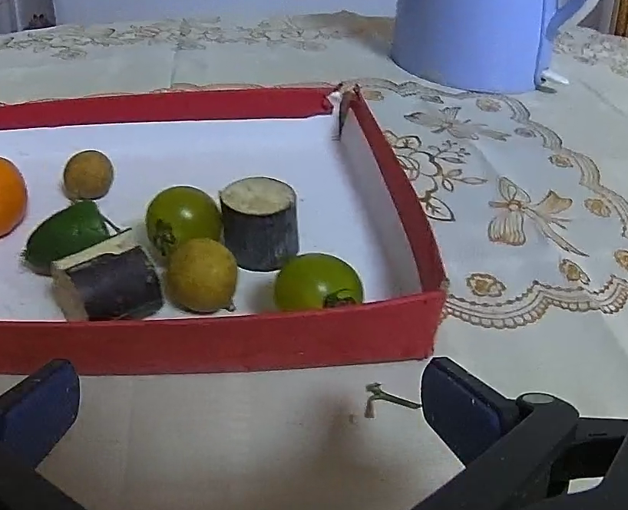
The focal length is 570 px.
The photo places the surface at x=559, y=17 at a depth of 44.3 cm.
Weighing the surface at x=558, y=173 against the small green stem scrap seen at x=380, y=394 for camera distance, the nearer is the small green stem scrap seen at x=380, y=394.
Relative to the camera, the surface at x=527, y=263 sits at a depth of 27.7 cm.
